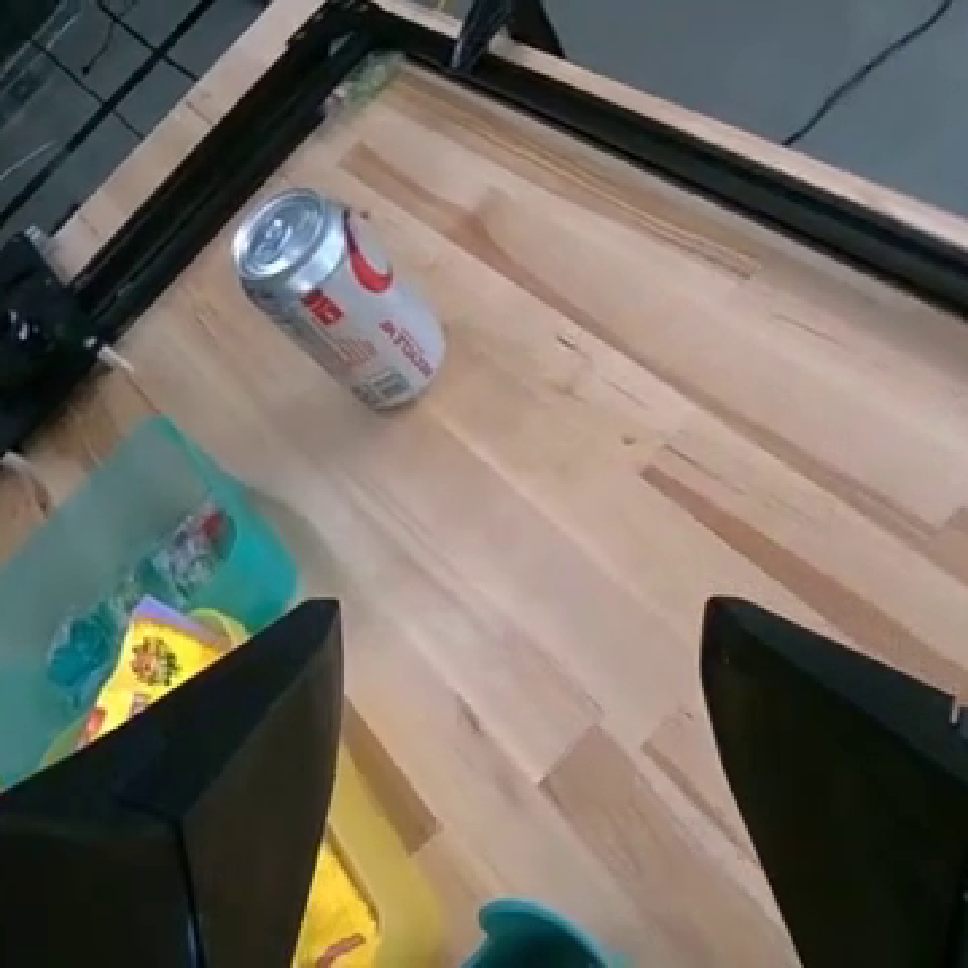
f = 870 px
dist the teal bin located at <157, 533> to the silver can located at <318, 278>? Roughly is fine. -> I'd say 21 cm.
How long is the silver can from one end to the other? Roughly is fine. -> 13 cm.
Compared to 10 cm, is the silver can wider? -> Nope.
what depth is the silver can at
Roughly is fine. -> Depth: 41 cm.
